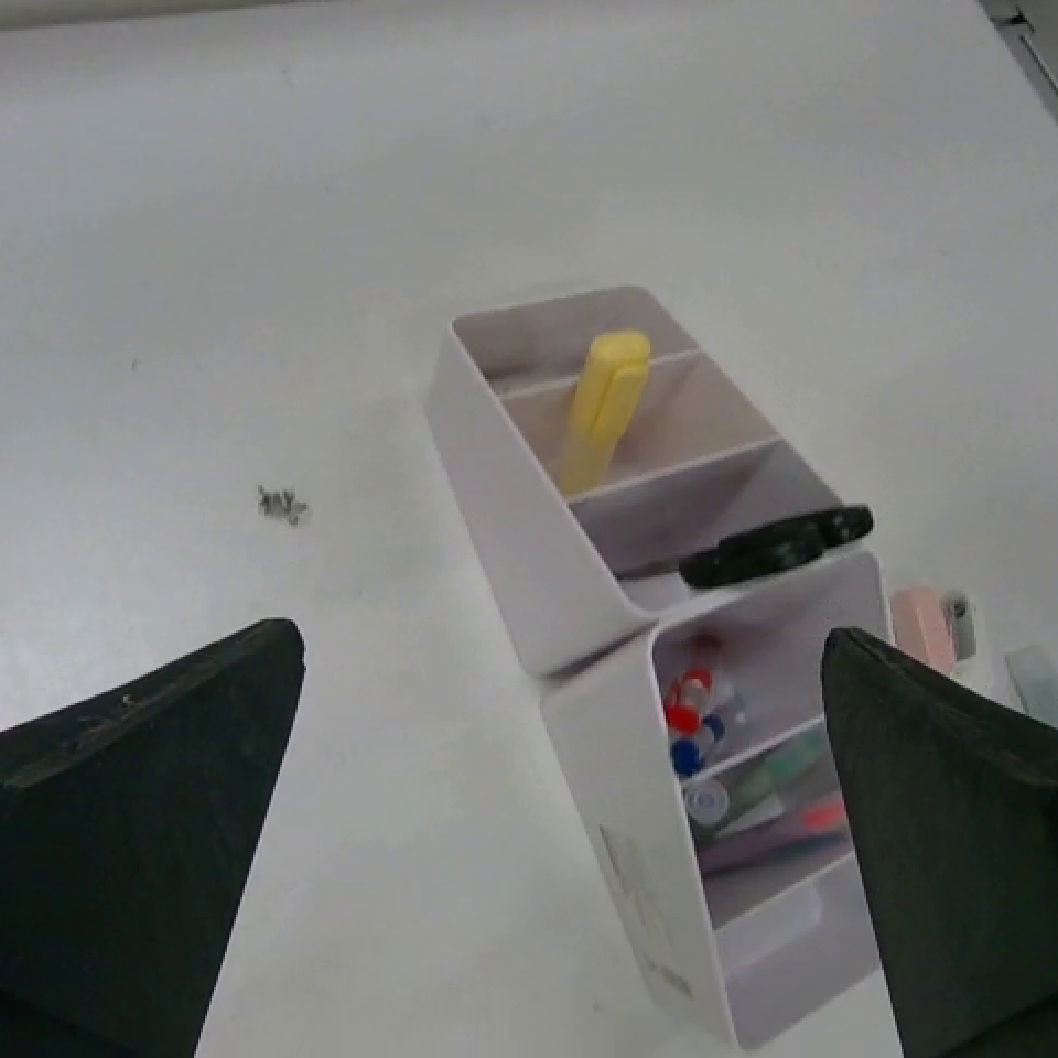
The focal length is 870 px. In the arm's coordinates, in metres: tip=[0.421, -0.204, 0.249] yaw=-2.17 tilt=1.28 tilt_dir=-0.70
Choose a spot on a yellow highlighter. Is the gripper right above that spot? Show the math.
Yellow highlighter: at (620, 358)
Where the gripper would land: (391, 780)
Offset right in the picture ≈ 0.052 m
Offset up in the picture ≈ 0.133 m
Picture right, in the arm's axes = (cos(yaw), sin(yaw)) = (cos(-2.17), sin(-2.17)) = (-0.564, -0.826)
Picture up, in the arm's axes = (-sin(yaw), cos(yaw)) = (0.826, -0.564)
Move = offset right × picture right + offset up × picture up = 0.052 × (-0.564, -0.826) + 0.133 × (0.826, -0.564) = (0.081, -0.118) m
Target = tip + move = (0.421, -0.204) + (0.081, -0.118) = (0.502, -0.322) m
Length of the move = √(0.081² + (-0.118)²) = 0.143 m
Lined up (within 0.02 m)? 0.143 ≥ 0.02, so no
